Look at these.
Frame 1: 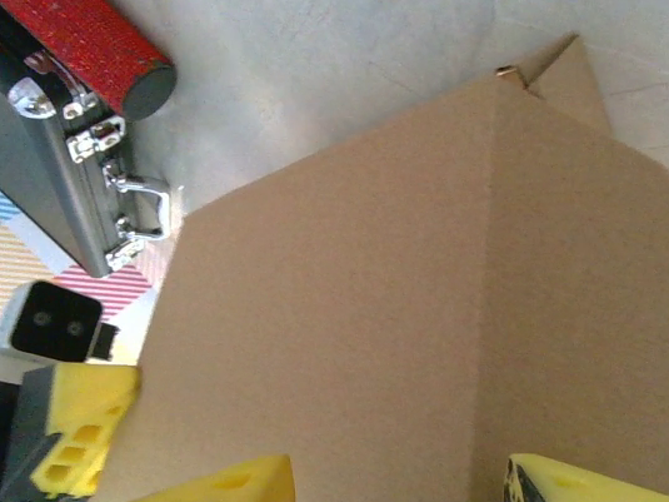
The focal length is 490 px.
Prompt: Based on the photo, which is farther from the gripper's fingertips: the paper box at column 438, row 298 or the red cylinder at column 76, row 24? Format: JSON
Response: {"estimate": "red cylinder"}

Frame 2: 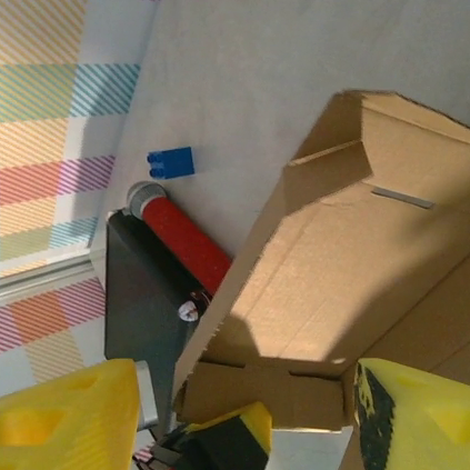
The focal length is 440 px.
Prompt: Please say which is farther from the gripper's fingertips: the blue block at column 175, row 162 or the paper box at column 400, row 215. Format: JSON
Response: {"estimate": "blue block"}

